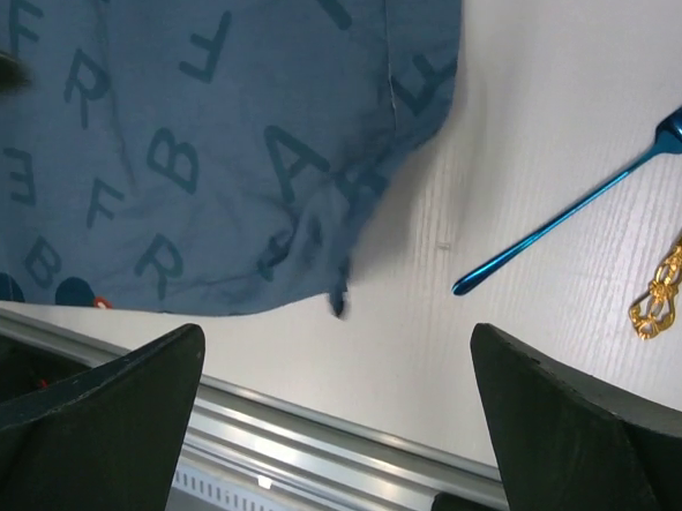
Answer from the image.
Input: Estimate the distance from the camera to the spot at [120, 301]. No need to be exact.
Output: It's 47 centimetres away.
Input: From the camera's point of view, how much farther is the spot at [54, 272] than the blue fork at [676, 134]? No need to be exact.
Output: Roughly 24 centimetres farther from the camera.
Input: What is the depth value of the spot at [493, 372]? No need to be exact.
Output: Roughly 13 centimetres from the viewpoint.
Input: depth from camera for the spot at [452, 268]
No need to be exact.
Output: 33 centimetres from the camera.
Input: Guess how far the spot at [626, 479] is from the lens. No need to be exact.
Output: Approximately 7 centimetres.
